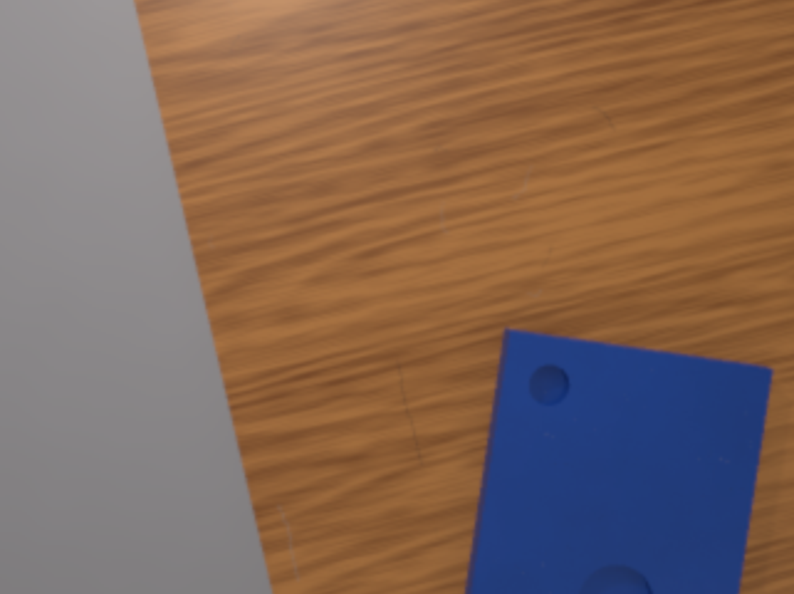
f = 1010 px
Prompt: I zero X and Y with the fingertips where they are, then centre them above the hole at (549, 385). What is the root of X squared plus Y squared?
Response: 7 centimeters.

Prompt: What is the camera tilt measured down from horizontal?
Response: 82 deg.

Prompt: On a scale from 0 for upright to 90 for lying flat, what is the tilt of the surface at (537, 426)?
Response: 90 deg.

